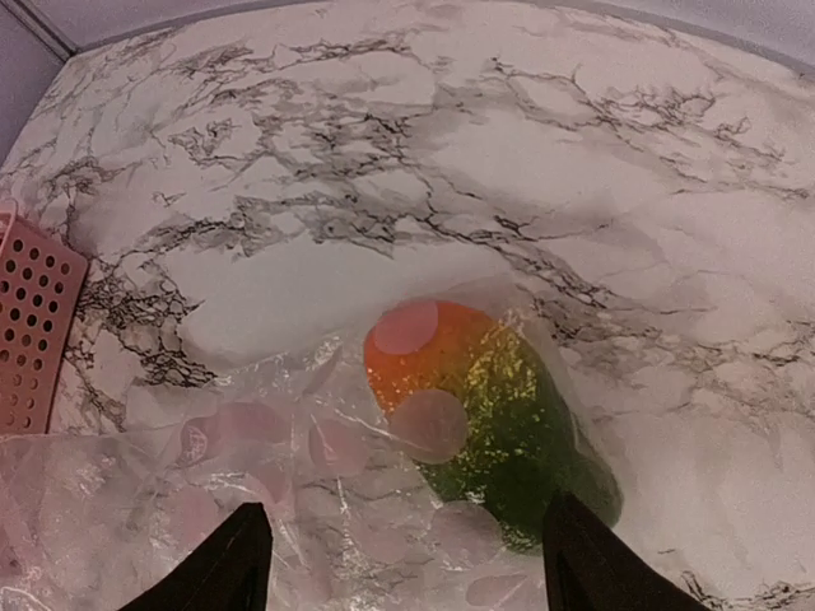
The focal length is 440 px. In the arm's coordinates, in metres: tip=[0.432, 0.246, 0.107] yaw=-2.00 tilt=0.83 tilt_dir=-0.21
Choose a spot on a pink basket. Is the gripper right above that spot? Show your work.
Pink basket: pixel (43, 273)
Spot straight below the gripper: (437, 499)
Offset right in the image ~ -0.276 m
Offset up in the image ~ 0.120 m
Image right, in the arm's axes = (cos(yaw), sin(yaw)) = (cos(-2.00), sin(-2.00)) = (-0.416, -0.909)
Image up, in the arm's axes = (-sin(yaw), cos(yaw)) = (0.909, -0.416)
Move = offset right * image right + offset up * image up = -0.276 * (-0.416, -0.909) + 0.120 * (0.909, -0.416) = (0.224, 0.201) m
Target = tip + move = (0.432, 0.246) + (0.224, 0.201) = (0.656, 0.447) m
Distance to move = sqrt(0.224**2 + 0.201**2) = 0.301 m
Lined up (within 0.02 m)? 0.301 >= 0.02, so no
